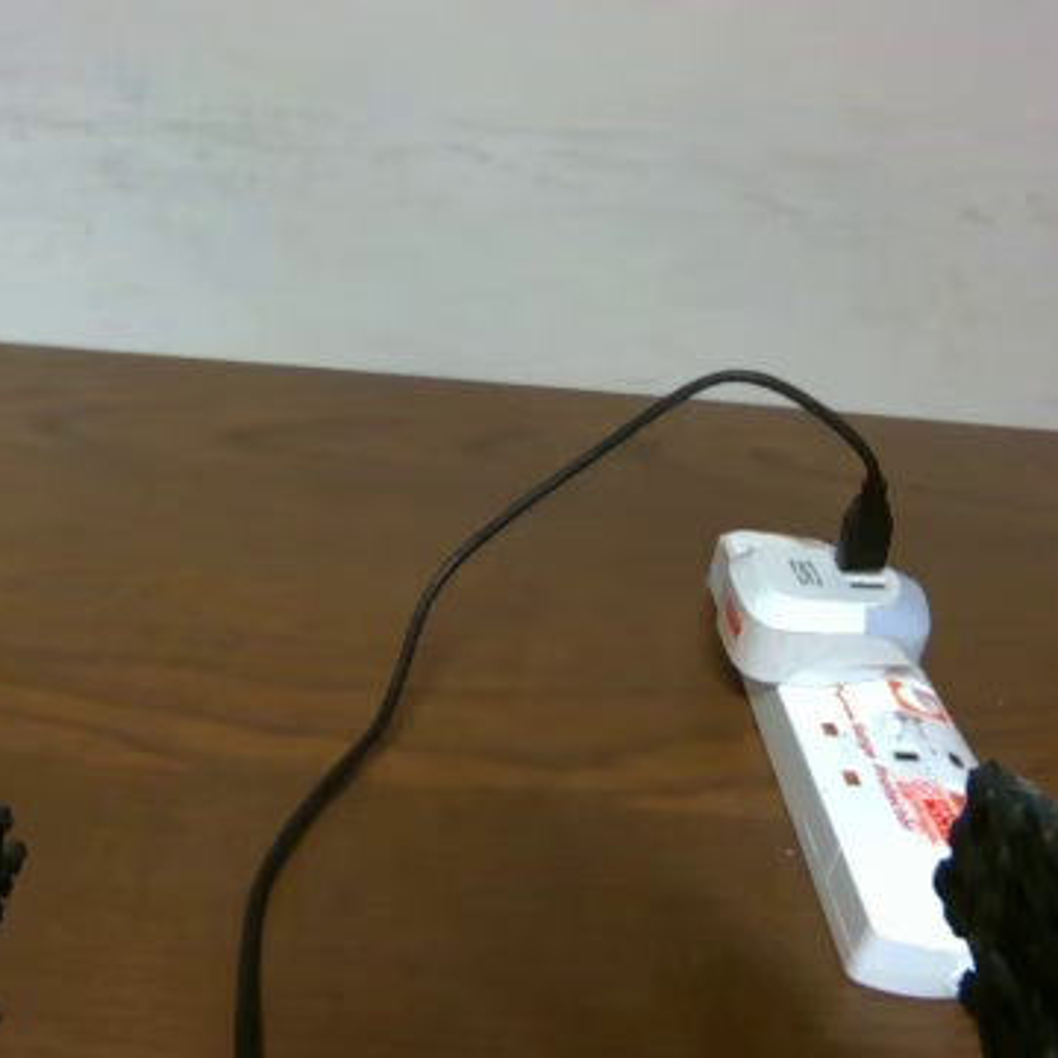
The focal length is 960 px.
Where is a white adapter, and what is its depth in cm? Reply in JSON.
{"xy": [824, 630], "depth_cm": 32.4}
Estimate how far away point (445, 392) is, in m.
0.596
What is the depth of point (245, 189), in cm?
56.1
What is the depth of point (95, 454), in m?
0.500
